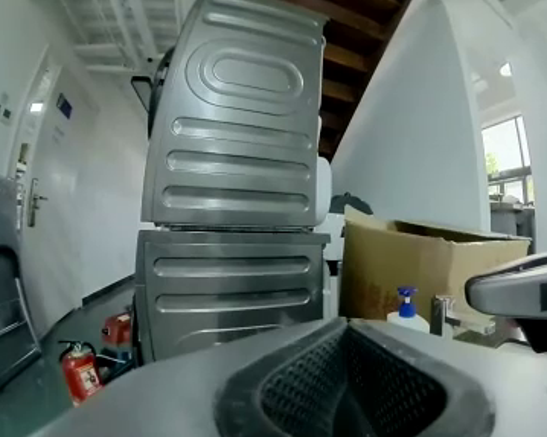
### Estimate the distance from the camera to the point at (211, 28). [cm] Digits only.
60.8

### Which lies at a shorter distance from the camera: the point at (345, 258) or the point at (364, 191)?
point at (345, 258)

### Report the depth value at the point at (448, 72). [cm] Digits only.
88.5

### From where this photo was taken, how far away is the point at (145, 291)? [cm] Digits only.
56.6

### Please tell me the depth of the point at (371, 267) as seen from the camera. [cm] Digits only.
70.8

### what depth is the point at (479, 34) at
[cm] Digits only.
92.6

